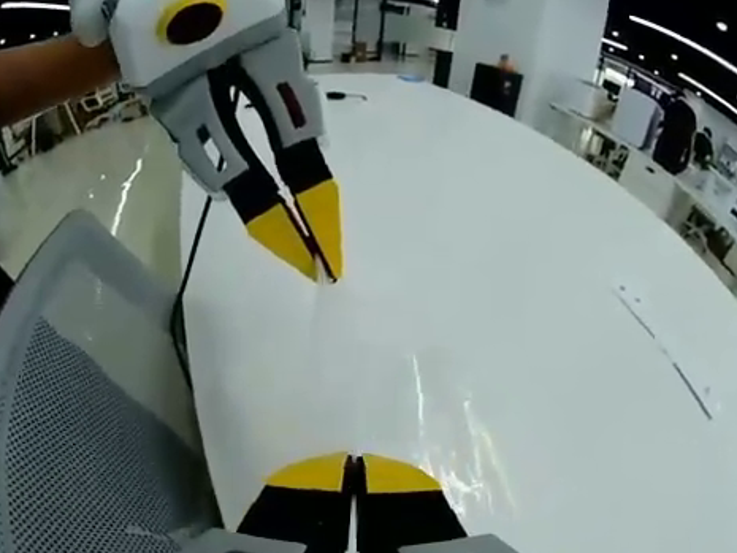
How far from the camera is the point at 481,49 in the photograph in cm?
235.6

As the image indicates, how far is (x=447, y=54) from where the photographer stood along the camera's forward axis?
9.256 feet

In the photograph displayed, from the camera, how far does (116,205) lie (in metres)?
2.120

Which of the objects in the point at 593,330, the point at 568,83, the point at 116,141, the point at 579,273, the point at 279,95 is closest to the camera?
the point at 279,95

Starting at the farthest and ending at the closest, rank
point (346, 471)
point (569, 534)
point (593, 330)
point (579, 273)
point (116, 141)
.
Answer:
point (116, 141)
point (579, 273)
point (593, 330)
point (569, 534)
point (346, 471)

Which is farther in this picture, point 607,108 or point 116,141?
point 116,141

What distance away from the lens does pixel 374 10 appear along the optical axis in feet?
14.900

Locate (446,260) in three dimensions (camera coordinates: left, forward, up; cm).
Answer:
(-10.2, 43.3, 2.1)

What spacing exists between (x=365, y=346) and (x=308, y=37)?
21.242 feet

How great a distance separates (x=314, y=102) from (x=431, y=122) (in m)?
0.903

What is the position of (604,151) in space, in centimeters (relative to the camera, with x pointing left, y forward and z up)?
(-296.2, 320.8, 159.2)

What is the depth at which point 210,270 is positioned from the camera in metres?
0.377

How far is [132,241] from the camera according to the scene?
1.812 meters

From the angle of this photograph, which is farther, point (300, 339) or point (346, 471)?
point (300, 339)

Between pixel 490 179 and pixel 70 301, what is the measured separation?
28.38 inches

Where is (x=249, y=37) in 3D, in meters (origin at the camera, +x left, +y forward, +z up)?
(0.053, 0.119, 0.112)

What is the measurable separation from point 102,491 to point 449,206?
0.571 meters

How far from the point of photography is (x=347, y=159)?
647 millimetres

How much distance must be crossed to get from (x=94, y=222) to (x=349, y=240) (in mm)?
313

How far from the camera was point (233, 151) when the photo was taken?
0.473ft

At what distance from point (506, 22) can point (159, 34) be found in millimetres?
3042

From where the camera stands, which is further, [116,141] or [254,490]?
[116,141]

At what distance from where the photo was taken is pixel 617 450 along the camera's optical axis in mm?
243
